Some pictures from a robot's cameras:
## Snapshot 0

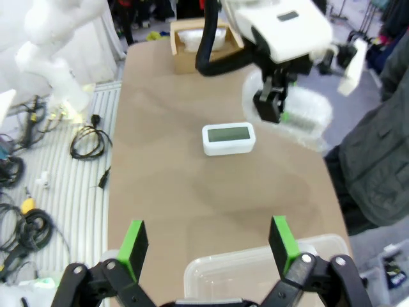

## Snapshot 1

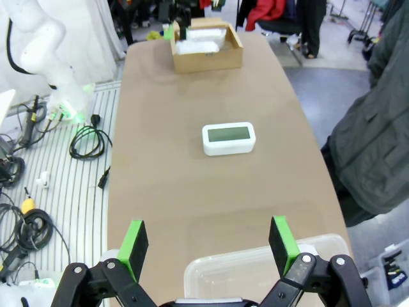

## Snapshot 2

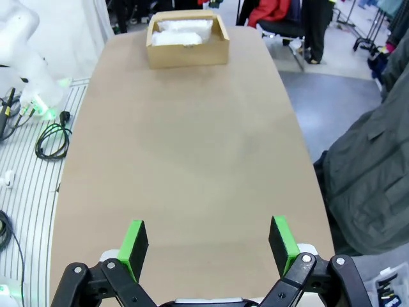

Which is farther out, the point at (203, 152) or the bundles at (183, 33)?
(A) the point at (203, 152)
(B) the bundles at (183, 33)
B
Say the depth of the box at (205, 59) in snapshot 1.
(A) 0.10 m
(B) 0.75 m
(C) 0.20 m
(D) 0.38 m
B
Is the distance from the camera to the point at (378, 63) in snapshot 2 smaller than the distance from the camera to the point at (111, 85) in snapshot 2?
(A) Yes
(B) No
B
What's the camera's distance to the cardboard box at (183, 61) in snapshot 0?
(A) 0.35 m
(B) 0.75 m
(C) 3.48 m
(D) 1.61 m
B
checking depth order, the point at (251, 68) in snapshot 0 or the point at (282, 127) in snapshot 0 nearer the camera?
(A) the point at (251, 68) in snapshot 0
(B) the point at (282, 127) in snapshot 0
B
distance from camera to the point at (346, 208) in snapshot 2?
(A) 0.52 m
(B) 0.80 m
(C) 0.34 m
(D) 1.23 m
A
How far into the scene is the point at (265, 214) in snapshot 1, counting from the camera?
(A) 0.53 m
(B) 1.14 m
A
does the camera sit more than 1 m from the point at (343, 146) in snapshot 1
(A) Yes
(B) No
B
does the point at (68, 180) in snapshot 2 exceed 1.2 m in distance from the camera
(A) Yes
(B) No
B
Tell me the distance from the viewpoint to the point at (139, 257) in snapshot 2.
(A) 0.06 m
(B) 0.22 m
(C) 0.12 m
C
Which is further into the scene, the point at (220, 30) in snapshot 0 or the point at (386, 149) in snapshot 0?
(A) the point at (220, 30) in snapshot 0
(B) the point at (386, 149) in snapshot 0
A
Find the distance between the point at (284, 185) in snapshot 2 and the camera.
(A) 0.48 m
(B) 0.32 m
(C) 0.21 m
A
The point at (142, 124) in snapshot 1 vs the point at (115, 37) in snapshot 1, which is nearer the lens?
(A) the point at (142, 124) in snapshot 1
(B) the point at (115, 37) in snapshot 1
A
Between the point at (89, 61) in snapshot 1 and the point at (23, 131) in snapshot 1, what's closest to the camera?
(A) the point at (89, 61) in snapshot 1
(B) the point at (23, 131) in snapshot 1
B
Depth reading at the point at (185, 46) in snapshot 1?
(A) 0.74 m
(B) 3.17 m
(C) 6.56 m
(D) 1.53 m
A
